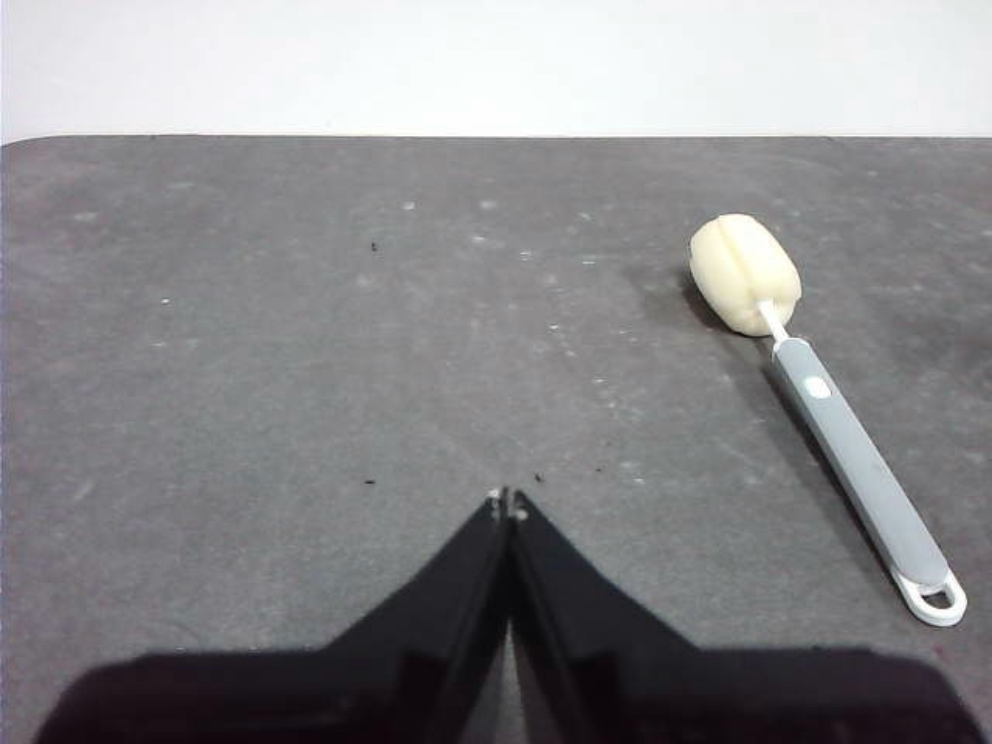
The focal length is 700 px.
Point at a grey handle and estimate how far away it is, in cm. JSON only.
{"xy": [890, 518], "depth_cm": 27.9}
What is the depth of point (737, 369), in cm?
39.2
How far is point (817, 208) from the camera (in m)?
0.615
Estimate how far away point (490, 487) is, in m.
0.305
